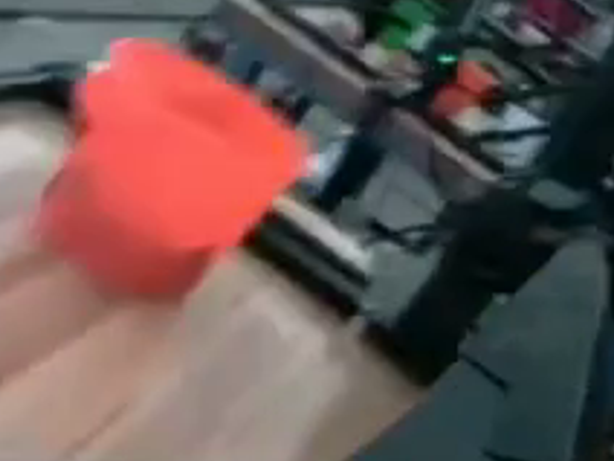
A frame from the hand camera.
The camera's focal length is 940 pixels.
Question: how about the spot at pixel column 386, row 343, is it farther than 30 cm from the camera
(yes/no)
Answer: yes

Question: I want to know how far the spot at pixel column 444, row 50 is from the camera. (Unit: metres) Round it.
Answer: ~2.20 m

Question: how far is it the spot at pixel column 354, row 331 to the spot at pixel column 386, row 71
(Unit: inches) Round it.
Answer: ~52 in

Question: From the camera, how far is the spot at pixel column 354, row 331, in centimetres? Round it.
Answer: ~78 cm

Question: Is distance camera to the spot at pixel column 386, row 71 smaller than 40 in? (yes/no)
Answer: no

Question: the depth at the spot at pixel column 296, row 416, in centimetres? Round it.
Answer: ~62 cm

